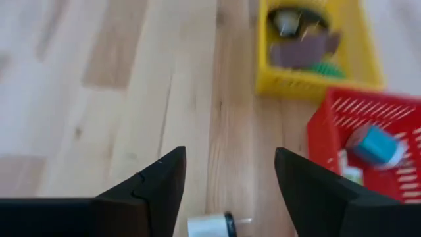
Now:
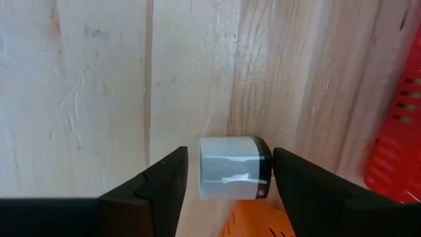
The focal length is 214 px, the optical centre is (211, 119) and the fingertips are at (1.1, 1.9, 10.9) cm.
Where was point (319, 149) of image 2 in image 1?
[275, 226]
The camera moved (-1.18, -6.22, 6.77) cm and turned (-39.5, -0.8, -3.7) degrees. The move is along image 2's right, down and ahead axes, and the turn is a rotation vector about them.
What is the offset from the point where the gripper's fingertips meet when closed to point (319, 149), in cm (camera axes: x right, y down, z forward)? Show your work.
Same point in image 1: (275, 226)
Lens distortion: small
With the camera's turn undone = (275, 226) rotated by (39.5, 0.8, 3.7) degrees = (271, 74)
Shift in y = 74 - 149 = -75 px
Pixels from centre = 74 - 119 = -45 px
Depth = (focal length * move down - pixels from centre * move ahead) / shift = (214 * (-6.22) - (-45) * 6.77) / (-75) = (-1331.08 - (-304.65)) / (-75) = -1026.43 / (-75) = 13.7 cm
Right of the camera = (x - centre x) * depth / focal length = (319 - 211) * 13.7 / 214 = 6.9 cm
Down from the camera = (y - centre y) * depth / focal length = (149 - 119) * 13.7 / 214 = 1.9 cm
Offset = (right, down, depth) - fingertips = (6.9, 1.9, 13.7) - (1.1, 1.9, 10.9) = (5.8, 0.0, 2.8) cm
Between the fingers? no
